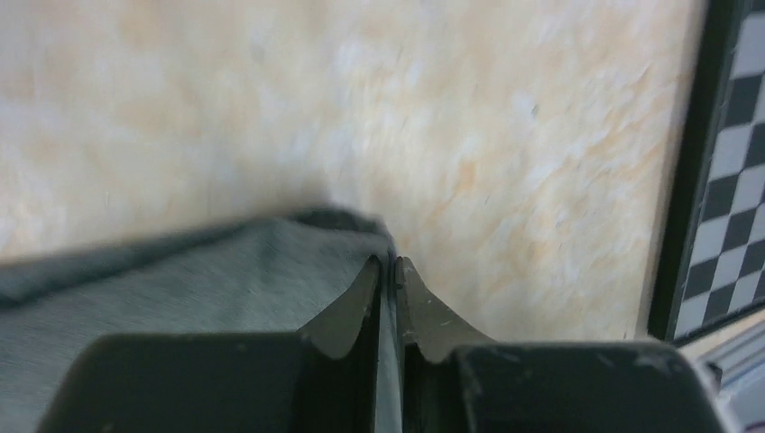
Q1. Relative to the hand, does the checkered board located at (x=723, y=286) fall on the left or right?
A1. Right.

